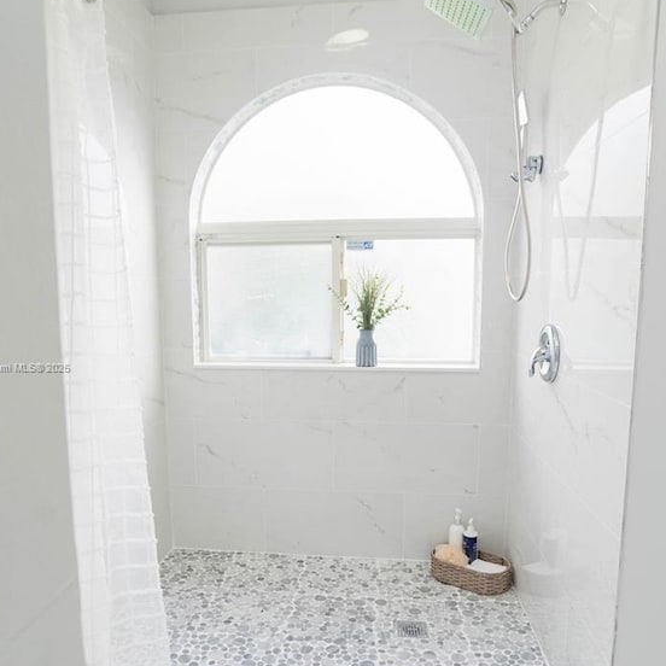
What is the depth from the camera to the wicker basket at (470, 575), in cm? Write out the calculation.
Edges: (430, 559), (513, 582)
Real span parallel to the image plane ≈ 35.9 cm
Apparent span = √((513 − 430)² + (582 − 559)²) = 86 px
Focal length ≈ 560 px
Depth = focal length × real span / apparent span = 560 × 35.9 / 86 = 233.8 cm
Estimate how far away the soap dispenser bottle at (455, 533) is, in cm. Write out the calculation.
Edges: (457, 508), (454, 550)
Real span parallel to the image plane ≈ 18.2 cm
Apparent span = √((457 − 454)² + (550 − 508)²) = 42 px
Depth = focal length × real span / apparent span = 560 × 18.2 / 42 = 242.7 cm
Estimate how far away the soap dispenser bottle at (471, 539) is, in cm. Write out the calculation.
Edges: (469, 519), (472, 564)
Real span parallel to the image plane ≈ 19.5 cm
Apparent span = √((472 − 469)² + (564 − 519)²) = 45 px
Depth = focal length × real span / apparent span = 560 × 19.5 / 45 = 242.7 cm
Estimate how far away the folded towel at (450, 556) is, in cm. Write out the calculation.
Edges: (433, 551), (467, 559)
Real span parallel to the image plane ≈ 15.2 cm
Apparent span = √((467 − 433)² + (559 − 551)²) = 35 px
Depth = focal length × real span / apparent span = 560 × 15.2 / 35 = 243.2 cm
